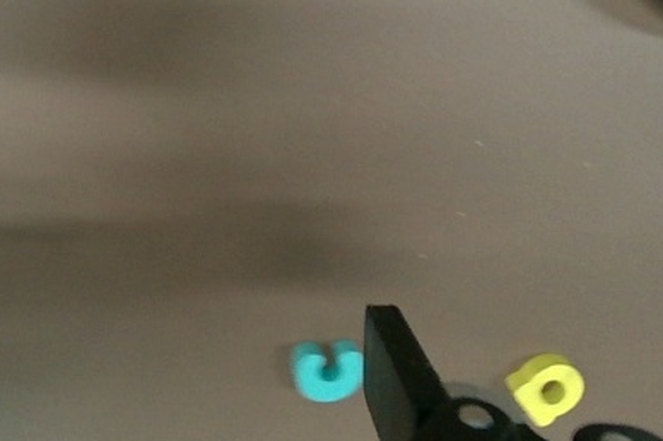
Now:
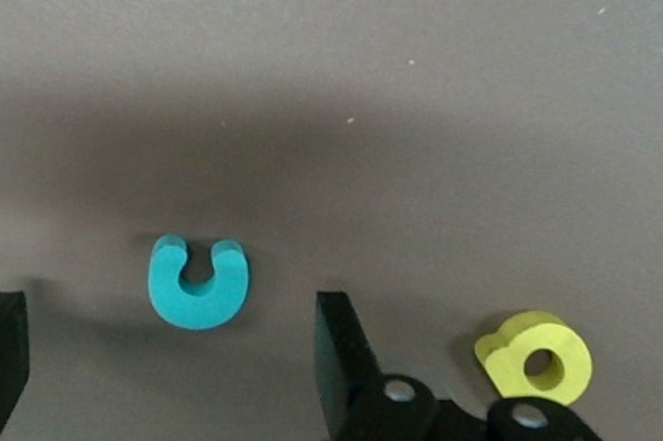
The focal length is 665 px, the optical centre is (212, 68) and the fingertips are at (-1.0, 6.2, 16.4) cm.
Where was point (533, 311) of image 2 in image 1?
[544, 355]
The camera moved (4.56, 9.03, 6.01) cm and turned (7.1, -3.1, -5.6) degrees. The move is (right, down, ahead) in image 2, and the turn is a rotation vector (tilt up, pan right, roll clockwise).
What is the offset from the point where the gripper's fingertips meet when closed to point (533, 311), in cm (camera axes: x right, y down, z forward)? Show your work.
In image 1: (544, 355)
Lens distortion: small
Without the rotation = (544, 355) rotated by (-7.1, 3.1, 5.6) degrees = (578, 506)
Disparity in y = 506 - 311 = 195 px
Pixels from centre = 506 - 68 = 438 px
Depth = (focal length * move down - pixels from centre * move ahead) / disparity = (665 * 9.03 - 438 * 6.01) / 195 = (6004.95 - 2632.38) / 195 = 3372.57 / 195 = 17.3 cm
Right of the camera: about 8.5 cm
Down from the camera: about 6.4 cm
Offset = (right, down, depth) - fingertips = (8.5, 6.4, 17.3) - (-1.0, 6.2, 16.4) = (9.5, 0.2, 0.9) cm
Would closing now pinch that exact spot? no
